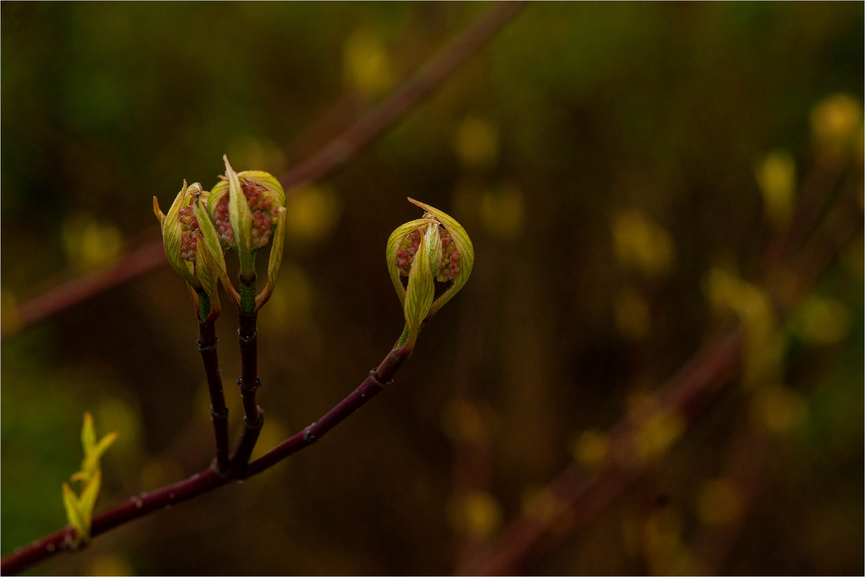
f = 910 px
The distance between the lens and the reddish-brown stem at (334, 413) is 0.199 m.
Measured point to point, the single leaf bud at (428, 264) and the reddish-brown stem at (334, 413) are 0.041 m apart.
Seen from the camera, the pink flower bud cluster at (257, 210) lies at a depth of 0.182 m.
The pink flower bud cluster at (257, 210) and the spot at (275, 202) sit about 0.004 m from each other.
In camera coordinates, the spot at (266, 190) has a depth of 0.184 m.
